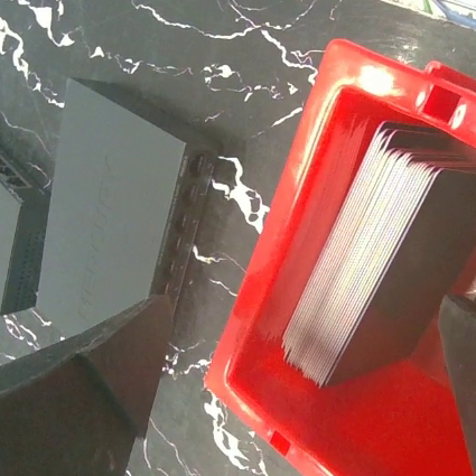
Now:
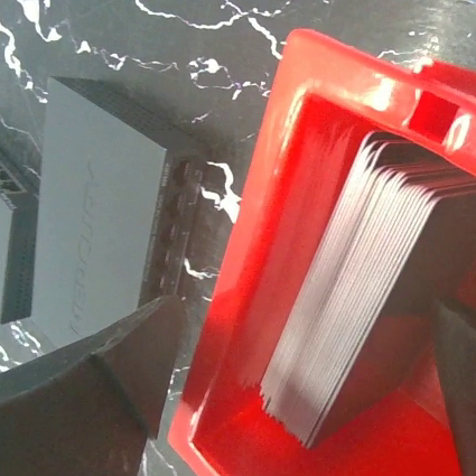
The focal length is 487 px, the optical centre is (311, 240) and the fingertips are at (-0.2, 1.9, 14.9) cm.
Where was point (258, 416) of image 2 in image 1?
[280, 363]
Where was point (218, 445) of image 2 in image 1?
[248, 383]
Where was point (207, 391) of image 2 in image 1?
[239, 343]
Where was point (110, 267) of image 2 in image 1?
[124, 253]
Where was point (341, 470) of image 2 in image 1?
[350, 409]
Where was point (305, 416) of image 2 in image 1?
[321, 362]
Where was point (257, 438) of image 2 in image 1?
[279, 379]
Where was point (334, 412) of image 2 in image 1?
[345, 359]
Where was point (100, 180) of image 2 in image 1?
[117, 172]
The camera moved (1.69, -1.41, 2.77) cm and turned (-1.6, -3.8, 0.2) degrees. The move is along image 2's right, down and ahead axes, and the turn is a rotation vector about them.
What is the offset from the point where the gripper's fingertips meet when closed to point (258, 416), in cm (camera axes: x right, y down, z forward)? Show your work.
Match in image 1: (280, 363)
Lens distortion: small
Corrected for the turn = (280, 363) rotated by (1.6, 3.8, -0.2) degrees = (313, 348)
Parallax in y = 348 - 416 = -68 px
Pixels from centre = 348 - 240 = 108 px
Depth = (focal length * move down - pixels from centre * move ahead) / parallax = (487 * (-1.41) - 108 * 2.77) / (-68) = (-686.67 - 299.16) / (-68) = -985.83 / (-68) = 14.5 cm
Right of the camera = (x - centre x) * depth / focal length = (258 - 311) * 14.5 / 487 = -1.6 cm
Down from the camera = (y - centre y) * depth / focal length = (416 - 240) * 14.5 / 487 = 5.2 cm
From the fingertips = (right, down, depth) - fingertips = (-1.6, 5.2, 14.5) - (-0.2, 1.9, 14.9) = (-1.4, 3.3, -0.4) cm
Is that point where the fingertips would close? no
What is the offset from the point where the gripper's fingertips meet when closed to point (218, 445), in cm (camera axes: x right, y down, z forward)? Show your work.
Match in image 1: (248, 383)
Lens distortion: small
Corrected for the turn = (248, 383) rotated by (1.6, 3.8, -0.2) degrees = (281, 368)
Parallax in y = 368 - 445 = -77 px
Pixels from centre = 368 - 240 = 128 px
Depth = (focal length * move down - pixels from centre * move ahead) / parallax = (487 * (-1.41) - 128 * 2.77) / (-77) = (-686.67 - 354.56) / (-77) = -1041.23 / (-77) = 13.5 cm
Right of the camera = (x - centre x) * depth / focal length = (218 - 311) * 13.5 / 487 = -2.6 cm
Down from the camera = (y - centre y) * depth / focal length = (445 - 240) * 13.5 / 487 = 5.7 cm
From the fingertips = (right, down, depth) - fingertips = (-2.6, 5.7, 13.5) - (-0.2, 1.9, 14.9) = (-2.4, 3.8, -1.4) cm
Is that point where the fingertips would close? maybe
